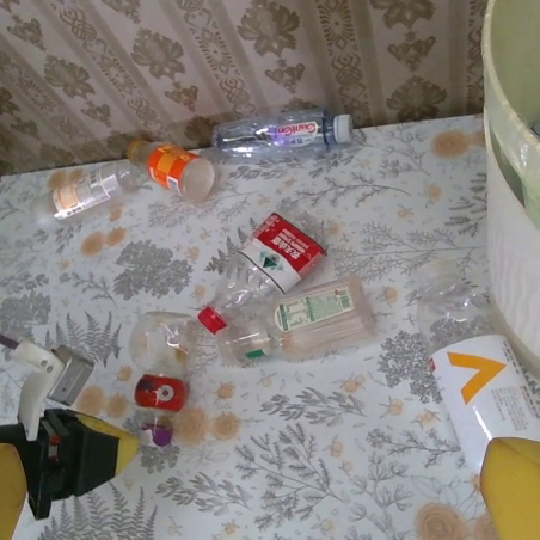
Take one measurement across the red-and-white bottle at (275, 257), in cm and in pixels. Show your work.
True size ≈ 18.6 cm
Endpoints: (206, 327), (315, 218)
Apparent size = sqrt((315 - 206)^2 + (327 - 218)^2) = 154 px
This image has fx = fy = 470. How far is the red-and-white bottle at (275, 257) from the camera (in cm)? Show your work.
Distance from the camera = focal length * true size / apparent size = 470 * 18.6 / 154 = 56.8 cm
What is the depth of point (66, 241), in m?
0.716
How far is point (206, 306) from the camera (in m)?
0.571
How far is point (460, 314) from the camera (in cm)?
45.6
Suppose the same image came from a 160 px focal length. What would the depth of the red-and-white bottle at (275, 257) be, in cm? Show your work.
Distance from the camera = focal length * true size / apparent size = 160 * 18.6 / 154 = 19.3 cm
